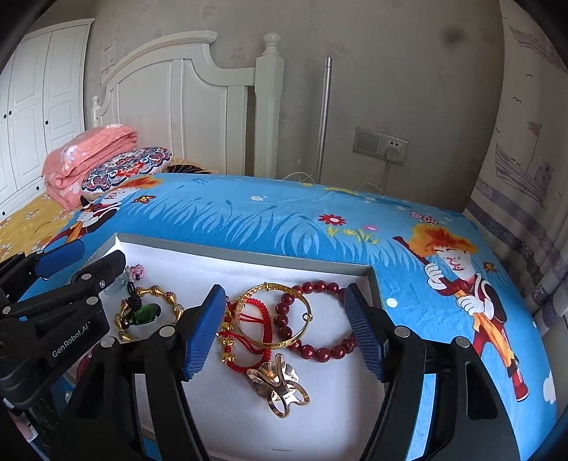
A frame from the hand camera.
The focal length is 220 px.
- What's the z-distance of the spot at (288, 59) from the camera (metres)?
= 0.562
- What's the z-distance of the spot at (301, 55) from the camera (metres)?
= 0.542
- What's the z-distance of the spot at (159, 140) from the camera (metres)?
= 0.872
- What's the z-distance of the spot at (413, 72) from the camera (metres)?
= 0.446
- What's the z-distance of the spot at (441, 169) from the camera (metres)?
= 0.567
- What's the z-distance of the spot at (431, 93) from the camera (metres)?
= 0.458
